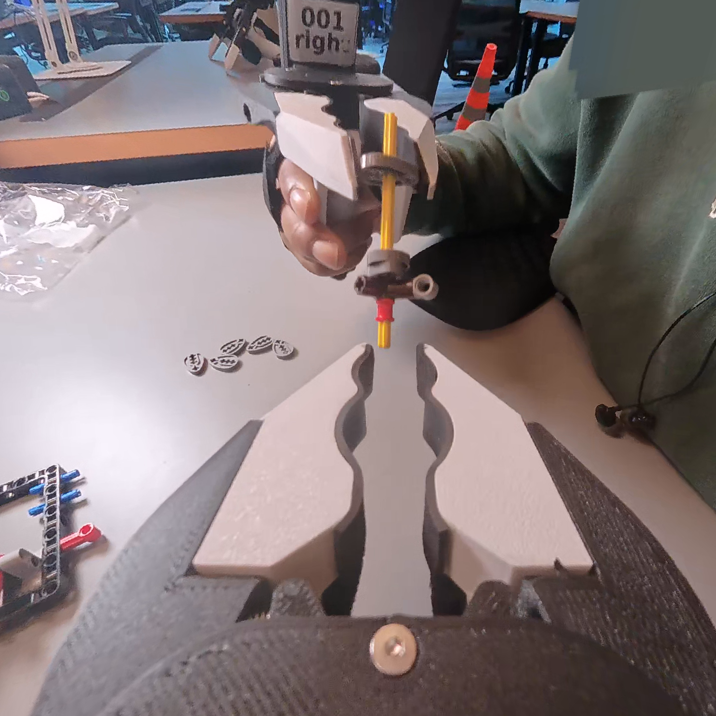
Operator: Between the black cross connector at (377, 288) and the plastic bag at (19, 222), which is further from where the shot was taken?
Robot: the plastic bag
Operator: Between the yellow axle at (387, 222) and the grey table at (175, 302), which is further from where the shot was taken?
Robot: the grey table
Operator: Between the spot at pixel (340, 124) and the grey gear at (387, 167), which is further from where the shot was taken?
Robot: the spot at pixel (340, 124)
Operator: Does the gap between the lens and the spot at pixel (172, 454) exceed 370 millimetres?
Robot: no
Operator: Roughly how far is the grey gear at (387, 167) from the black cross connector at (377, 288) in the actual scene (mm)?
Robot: About 44 millimetres, straight-line.
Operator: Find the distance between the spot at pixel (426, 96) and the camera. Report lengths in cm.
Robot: Depth: 100.7 centimetres.
